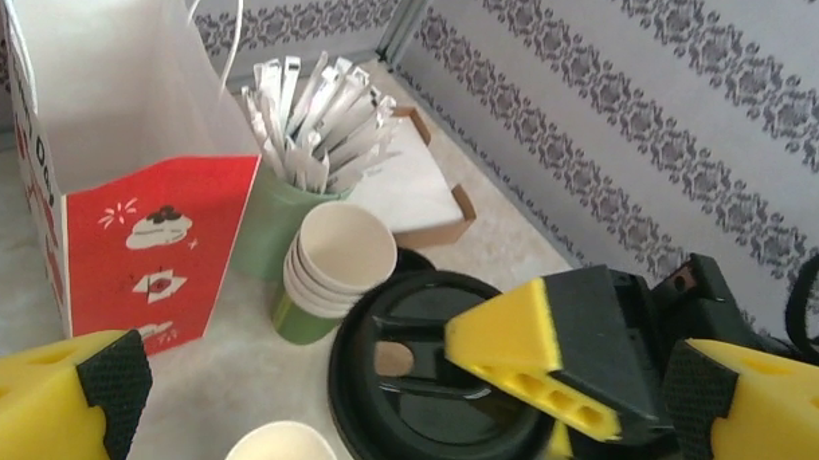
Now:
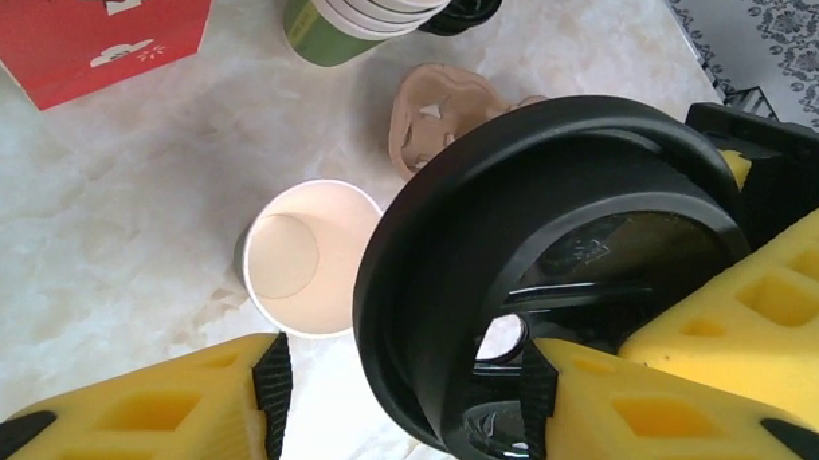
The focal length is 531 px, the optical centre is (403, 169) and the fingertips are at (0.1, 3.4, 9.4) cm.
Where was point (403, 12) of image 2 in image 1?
[350, 295]
